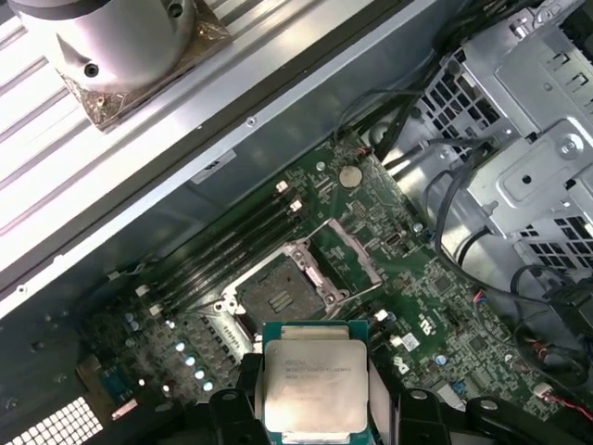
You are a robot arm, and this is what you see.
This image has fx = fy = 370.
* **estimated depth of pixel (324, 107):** 9.8 inches
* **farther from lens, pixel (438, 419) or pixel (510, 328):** pixel (510, 328)
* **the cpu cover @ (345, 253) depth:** 12.7 inches
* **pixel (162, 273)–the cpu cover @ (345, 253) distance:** 6.3 inches
